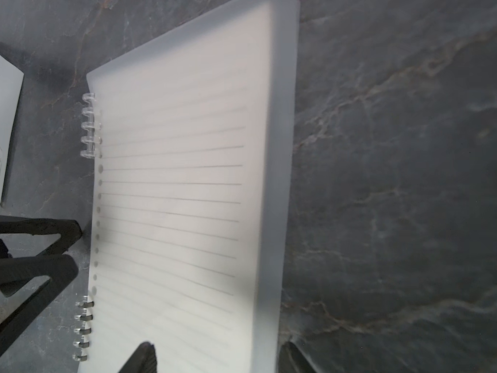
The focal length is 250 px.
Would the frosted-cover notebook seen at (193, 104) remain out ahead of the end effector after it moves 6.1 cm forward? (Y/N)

Y.

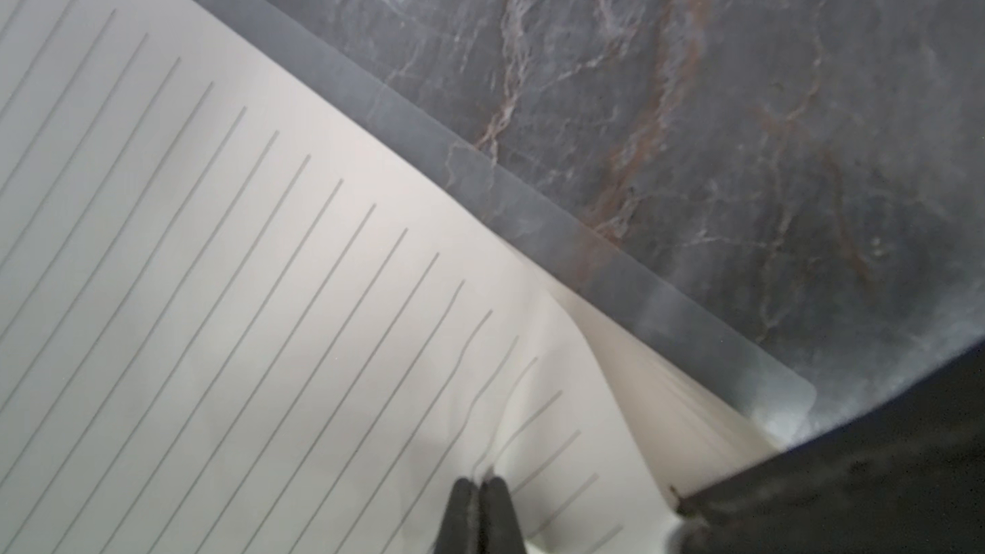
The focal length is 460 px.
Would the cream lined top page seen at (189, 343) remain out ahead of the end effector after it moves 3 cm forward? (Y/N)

N.

